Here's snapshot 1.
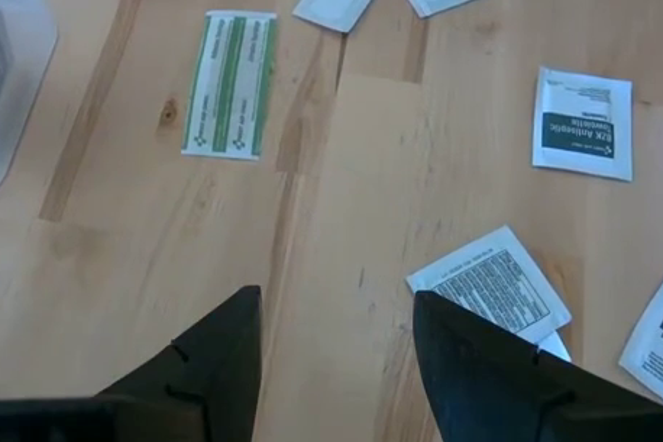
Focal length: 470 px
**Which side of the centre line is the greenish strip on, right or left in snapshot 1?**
left

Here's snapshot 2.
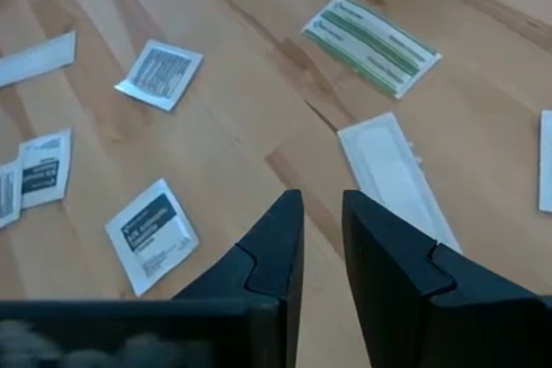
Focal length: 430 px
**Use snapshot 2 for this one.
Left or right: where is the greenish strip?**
right

